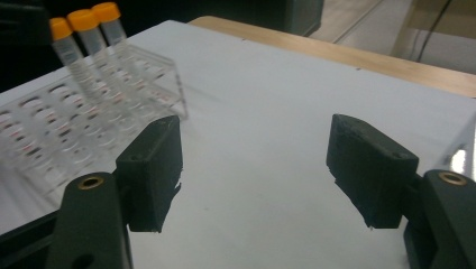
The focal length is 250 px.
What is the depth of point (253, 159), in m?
0.240
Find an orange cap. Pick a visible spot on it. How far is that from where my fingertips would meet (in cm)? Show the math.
Where the fingertips would meet: at (257, 148), depth ≈ 11.2 cm
Orange cap: at (81, 18), depth ≈ 20.7 cm
Ahead = object depth - fingertip depth = 20.7 - 11.2 = 9.5 cm
Right of the fingertips ≈ -14.3 cm
Down from the fingertips ≈ -10.6 cm
Total distance = √(ahead² + right² + down²) = √(9.5² + (-14.3)² + (-10.6)²) = 20.2 cm
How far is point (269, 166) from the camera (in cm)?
23.2
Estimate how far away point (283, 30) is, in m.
1.452
